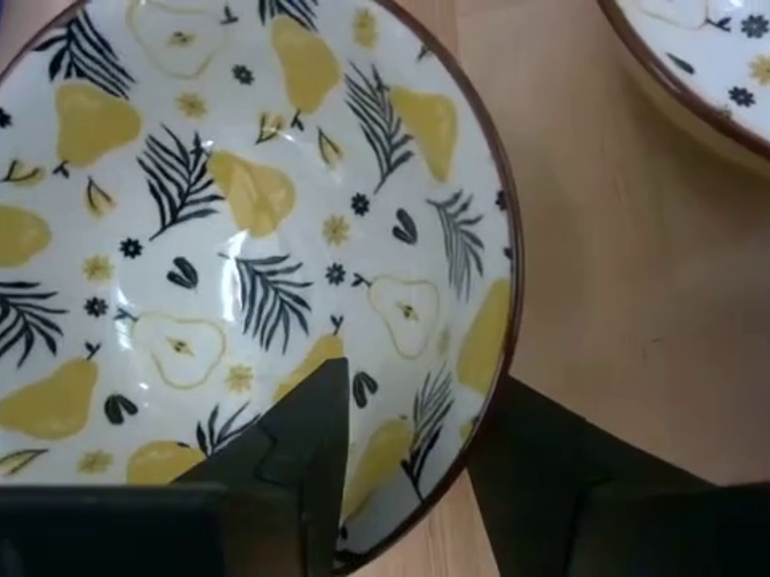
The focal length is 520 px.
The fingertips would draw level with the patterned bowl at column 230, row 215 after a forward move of 4.2 cm.
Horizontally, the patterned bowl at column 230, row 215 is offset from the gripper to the left.
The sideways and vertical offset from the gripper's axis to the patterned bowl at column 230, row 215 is 4.5 cm left and 2.7 cm up.
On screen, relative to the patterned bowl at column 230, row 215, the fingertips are lower.
